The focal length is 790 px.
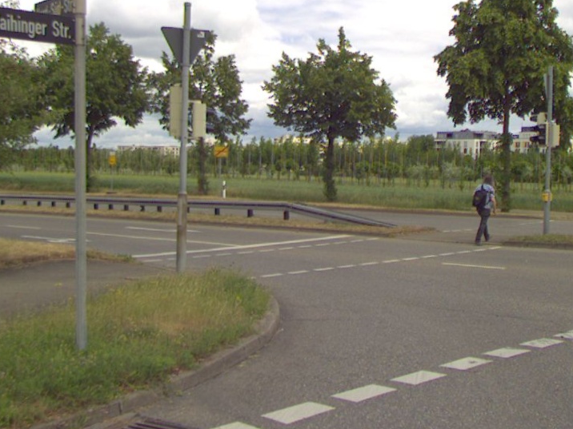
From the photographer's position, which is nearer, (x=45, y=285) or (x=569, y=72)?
(x=45, y=285)

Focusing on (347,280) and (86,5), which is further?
(347,280)

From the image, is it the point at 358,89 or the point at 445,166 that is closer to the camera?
the point at 358,89

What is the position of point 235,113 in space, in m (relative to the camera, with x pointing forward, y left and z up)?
(48.15, 3.13, 5.97)

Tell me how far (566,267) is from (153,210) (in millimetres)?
22145

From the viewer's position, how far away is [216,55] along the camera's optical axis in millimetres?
48779

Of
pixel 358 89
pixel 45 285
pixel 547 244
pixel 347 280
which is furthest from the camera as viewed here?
pixel 358 89

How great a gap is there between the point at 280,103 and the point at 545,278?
3045 centimetres

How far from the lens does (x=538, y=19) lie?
111 feet

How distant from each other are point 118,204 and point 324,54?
13.8 m

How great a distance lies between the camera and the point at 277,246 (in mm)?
20744

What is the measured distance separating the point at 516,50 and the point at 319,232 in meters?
13.8

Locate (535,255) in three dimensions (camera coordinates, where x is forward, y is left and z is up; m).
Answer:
(17.28, -5.37, -0.84)

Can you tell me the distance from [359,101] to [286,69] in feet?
17.2

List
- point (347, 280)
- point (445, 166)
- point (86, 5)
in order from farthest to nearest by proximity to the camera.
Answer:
1. point (445, 166)
2. point (347, 280)
3. point (86, 5)

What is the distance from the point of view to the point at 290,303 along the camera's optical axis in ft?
35.0

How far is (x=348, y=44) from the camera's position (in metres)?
41.8

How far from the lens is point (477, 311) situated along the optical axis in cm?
986

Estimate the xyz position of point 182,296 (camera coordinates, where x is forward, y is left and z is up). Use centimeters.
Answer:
(813, 106, -81)

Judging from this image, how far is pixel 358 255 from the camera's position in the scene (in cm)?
1797

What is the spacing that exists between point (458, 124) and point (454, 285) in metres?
25.6

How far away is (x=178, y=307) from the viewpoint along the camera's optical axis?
7.75 meters

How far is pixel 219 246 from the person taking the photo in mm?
21108
